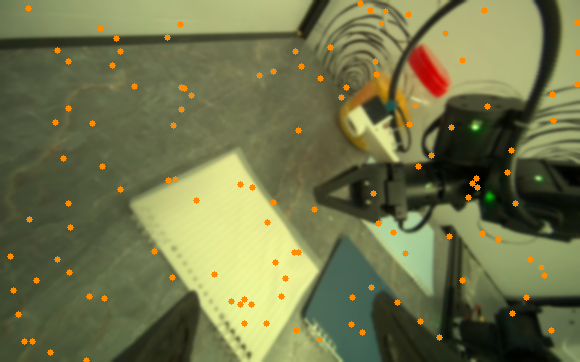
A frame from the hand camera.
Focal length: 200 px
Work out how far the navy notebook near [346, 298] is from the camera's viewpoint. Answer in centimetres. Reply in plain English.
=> Roughly 31.4 cm.
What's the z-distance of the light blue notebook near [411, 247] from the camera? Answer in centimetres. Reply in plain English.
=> 46.2 cm, roughly.
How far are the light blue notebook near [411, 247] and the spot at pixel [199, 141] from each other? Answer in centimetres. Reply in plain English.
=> I'd say 48.5 cm.
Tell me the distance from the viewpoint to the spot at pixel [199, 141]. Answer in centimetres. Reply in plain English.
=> Looks like 29.1 cm.
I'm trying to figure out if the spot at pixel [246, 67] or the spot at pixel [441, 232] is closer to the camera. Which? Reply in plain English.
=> Going with the spot at pixel [246, 67].
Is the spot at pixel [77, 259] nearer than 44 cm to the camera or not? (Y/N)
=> Y
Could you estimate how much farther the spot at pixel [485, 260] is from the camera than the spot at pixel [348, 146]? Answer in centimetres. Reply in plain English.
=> Roughly 12.2 cm.
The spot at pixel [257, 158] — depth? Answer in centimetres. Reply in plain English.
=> 33.5 cm.
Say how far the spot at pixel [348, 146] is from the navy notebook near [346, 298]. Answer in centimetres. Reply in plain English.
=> 31.6 cm or so.
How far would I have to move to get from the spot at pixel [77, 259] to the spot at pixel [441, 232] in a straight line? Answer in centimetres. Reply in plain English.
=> 74.6 cm or so.
